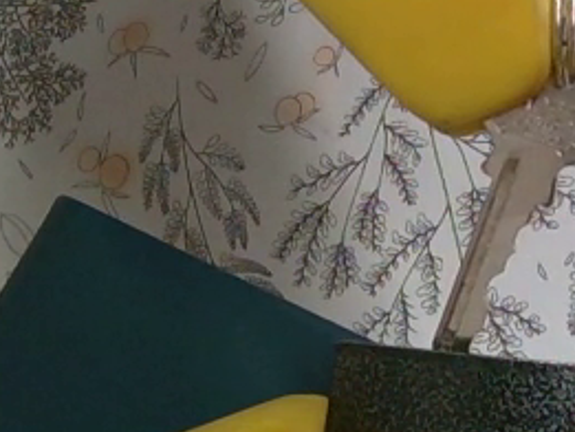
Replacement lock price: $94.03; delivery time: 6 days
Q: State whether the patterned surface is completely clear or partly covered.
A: Partly covered
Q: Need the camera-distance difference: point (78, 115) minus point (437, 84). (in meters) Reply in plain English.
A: Looks like 0.210 meters.
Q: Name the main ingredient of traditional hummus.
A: Chickpeas
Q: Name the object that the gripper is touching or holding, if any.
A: Can't tell for sure
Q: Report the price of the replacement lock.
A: The replacement lock costs $94.03.
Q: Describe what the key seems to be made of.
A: The key seems to be made of metal.
